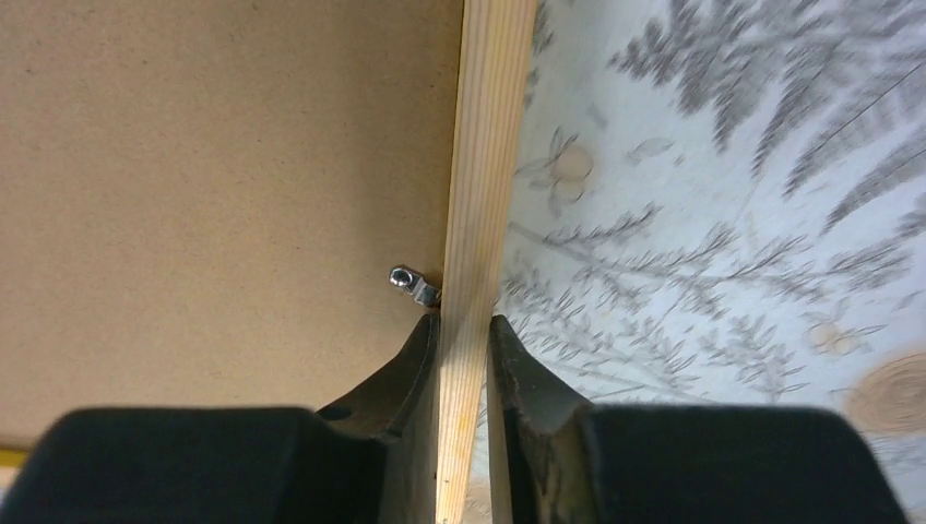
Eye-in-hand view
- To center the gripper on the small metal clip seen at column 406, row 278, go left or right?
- Left
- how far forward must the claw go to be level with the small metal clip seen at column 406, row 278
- Approximately 0.9 centimetres
